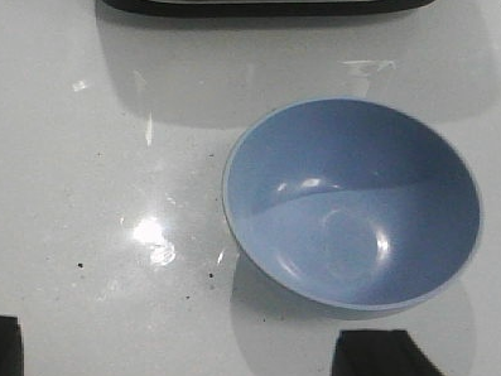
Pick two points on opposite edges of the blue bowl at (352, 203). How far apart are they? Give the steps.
Actual size ~ 13.2 cm
Edges: (235, 146), (465, 261)
Apparent size = sqrt((465 - 235)**2 + (261 - 146)**2) = 257 px
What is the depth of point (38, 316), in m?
0.350
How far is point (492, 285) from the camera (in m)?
0.358
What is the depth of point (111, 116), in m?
0.427
